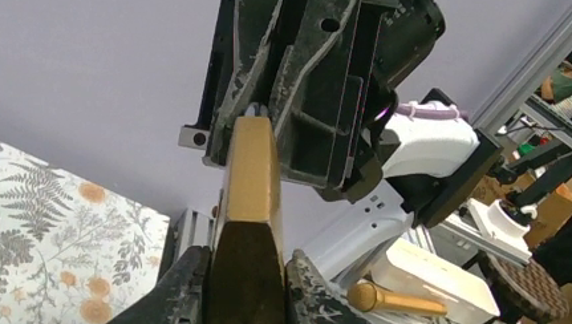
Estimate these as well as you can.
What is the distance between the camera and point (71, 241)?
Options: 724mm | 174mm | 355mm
724mm
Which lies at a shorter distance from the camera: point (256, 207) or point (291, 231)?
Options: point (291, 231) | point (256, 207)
point (256, 207)
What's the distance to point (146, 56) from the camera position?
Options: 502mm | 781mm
781mm
